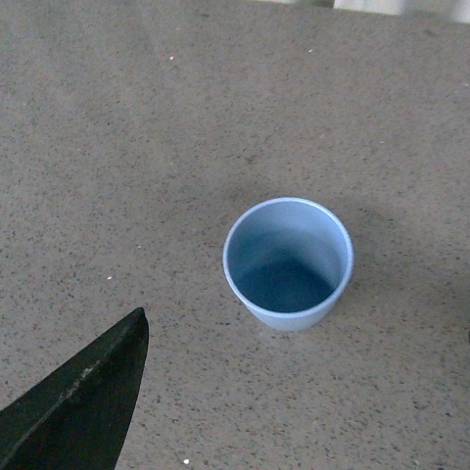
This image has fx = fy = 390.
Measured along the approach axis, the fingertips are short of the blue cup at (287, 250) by 18 cm.
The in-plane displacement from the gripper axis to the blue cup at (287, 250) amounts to 1 cm right and 9 cm down.
